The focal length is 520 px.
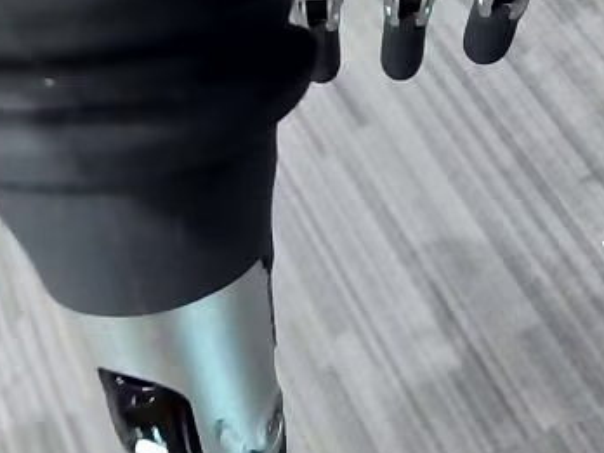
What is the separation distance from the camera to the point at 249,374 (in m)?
0.068

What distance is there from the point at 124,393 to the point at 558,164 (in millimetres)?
608

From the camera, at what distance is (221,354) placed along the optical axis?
0.064m

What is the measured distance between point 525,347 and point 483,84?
1.023 feet

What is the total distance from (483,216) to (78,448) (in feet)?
2.778

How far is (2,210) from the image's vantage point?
54 millimetres

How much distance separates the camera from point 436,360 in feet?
2.121

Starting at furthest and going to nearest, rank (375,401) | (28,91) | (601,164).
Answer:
1. (375,401)
2. (601,164)
3. (28,91)

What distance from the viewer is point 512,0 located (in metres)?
0.152

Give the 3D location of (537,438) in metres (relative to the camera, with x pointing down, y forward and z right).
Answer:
(0.231, 0.586, 0.259)

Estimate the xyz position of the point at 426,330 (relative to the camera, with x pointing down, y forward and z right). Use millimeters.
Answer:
(127, 655, 155)

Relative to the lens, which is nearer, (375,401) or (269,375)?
(269,375)

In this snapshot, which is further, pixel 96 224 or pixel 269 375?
pixel 269 375

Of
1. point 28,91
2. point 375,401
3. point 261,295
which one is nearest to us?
point 28,91

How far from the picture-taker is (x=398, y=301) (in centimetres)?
67.5

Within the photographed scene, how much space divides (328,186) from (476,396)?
0.322 meters

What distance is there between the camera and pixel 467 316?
62.7 centimetres

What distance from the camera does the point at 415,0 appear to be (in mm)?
151

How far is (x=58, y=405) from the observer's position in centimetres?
104.5

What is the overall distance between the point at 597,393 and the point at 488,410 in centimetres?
11.8

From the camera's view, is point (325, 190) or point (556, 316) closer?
point (556, 316)

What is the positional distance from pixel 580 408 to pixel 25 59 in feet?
2.110

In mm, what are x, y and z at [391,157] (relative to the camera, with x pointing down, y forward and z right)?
(-92, 684, 119)
